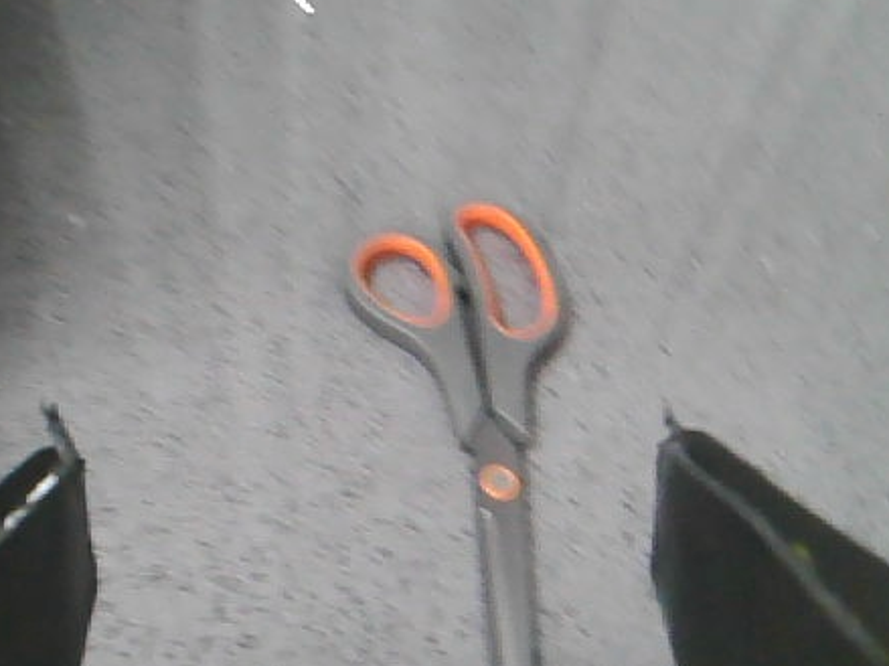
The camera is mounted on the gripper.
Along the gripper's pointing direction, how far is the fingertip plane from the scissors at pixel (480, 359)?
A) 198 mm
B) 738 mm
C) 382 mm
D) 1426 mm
A) 198 mm
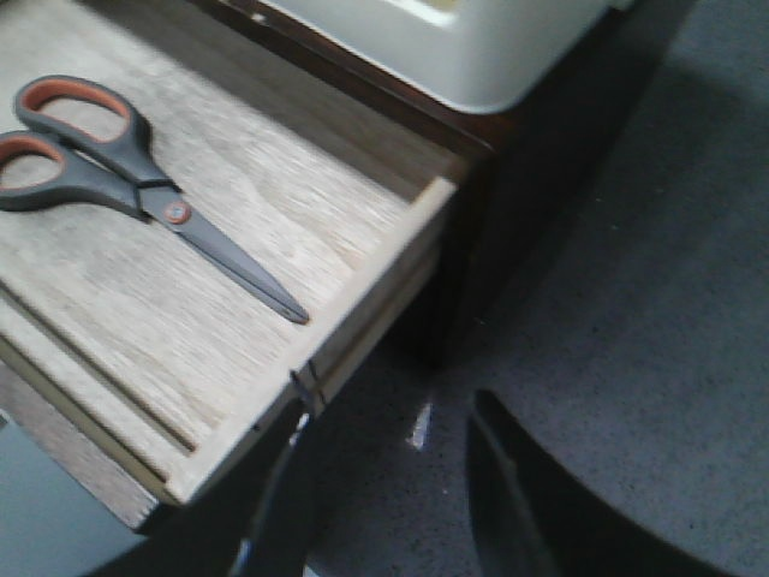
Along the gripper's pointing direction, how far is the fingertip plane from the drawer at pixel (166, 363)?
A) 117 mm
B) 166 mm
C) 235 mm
A) 117 mm
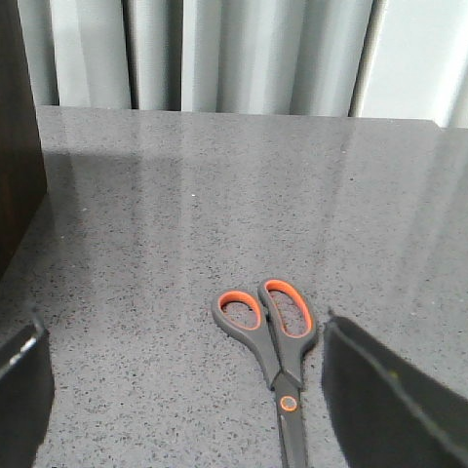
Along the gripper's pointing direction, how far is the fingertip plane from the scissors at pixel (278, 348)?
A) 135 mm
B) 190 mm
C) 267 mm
B) 190 mm
